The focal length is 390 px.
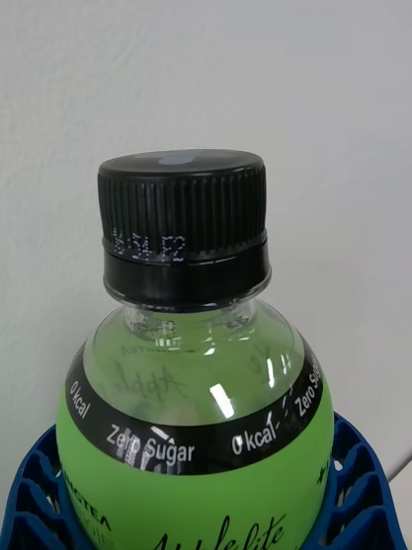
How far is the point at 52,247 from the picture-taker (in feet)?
0.517

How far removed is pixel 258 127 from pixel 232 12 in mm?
50

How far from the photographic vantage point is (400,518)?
0.458 m

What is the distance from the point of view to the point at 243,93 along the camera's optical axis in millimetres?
180

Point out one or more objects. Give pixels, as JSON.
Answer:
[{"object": "PET bottle", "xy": [193, 423]}]

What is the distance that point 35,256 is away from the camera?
0.156m

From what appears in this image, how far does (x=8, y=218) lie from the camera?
14.7cm

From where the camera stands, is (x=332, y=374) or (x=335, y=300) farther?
(x=332, y=374)

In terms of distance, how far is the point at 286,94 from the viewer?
7.65 inches

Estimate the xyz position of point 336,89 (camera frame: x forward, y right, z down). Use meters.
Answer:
(0.213, 0.072, -0.102)

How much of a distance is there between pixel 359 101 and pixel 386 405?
325 mm

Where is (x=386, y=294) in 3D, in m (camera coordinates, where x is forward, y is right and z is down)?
(0.320, 0.149, 0.016)

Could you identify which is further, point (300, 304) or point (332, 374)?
point (332, 374)

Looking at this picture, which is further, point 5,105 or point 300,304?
point 300,304

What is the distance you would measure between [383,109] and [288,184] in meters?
0.087

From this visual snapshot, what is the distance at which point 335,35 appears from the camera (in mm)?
201

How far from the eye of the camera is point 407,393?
439 mm

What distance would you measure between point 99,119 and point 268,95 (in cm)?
8.5
